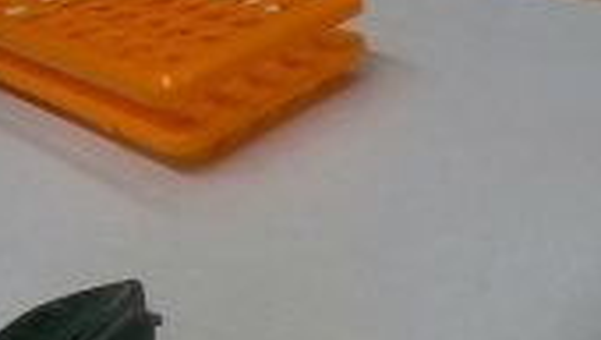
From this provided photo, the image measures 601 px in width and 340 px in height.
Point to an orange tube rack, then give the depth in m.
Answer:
(143, 37), 0.384 m

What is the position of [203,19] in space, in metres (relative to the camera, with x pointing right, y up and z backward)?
(-0.044, 0.070, -0.394)

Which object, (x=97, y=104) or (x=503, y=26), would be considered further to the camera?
(x=503, y=26)

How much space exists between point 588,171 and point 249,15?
0.576 feet

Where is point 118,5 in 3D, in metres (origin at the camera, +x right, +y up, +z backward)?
(-0.090, 0.082, -0.430)

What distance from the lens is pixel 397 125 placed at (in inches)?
14.38

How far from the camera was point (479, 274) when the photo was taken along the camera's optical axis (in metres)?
0.263

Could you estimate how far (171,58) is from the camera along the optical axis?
35.5 cm

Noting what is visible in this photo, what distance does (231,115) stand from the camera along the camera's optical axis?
0.361m

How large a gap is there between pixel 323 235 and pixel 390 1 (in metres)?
0.245

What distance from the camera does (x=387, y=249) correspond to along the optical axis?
286 millimetres

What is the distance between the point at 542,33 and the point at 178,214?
0.739 feet

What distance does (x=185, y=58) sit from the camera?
350mm

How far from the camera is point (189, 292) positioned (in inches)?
11.38

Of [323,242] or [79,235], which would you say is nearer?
[323,242]

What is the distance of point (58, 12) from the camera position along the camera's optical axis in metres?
0.435

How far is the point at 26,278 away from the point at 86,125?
0.400 ft

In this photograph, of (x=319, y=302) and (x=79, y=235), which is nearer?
(x=319, y=302)
